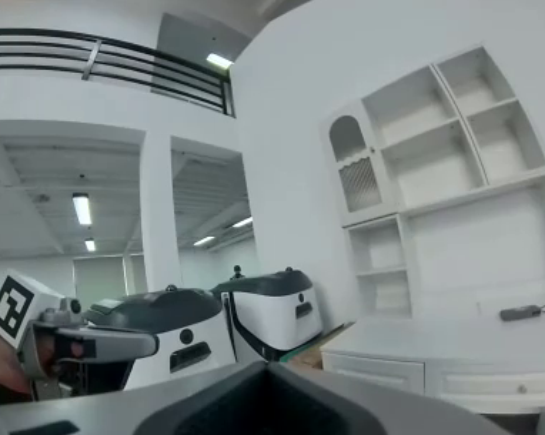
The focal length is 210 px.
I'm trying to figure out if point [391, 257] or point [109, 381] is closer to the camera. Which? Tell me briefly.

Point [109, 381], I think.

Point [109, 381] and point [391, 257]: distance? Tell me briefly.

Estimated: 1312 mm.

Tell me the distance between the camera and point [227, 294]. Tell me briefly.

Maybe 1170 mm.

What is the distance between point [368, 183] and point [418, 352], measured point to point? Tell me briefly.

Estimated: 780 mm.

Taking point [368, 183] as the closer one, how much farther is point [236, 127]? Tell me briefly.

Around 1327 mm deeper.

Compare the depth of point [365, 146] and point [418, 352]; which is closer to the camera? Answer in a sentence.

That would be point [418, 352].

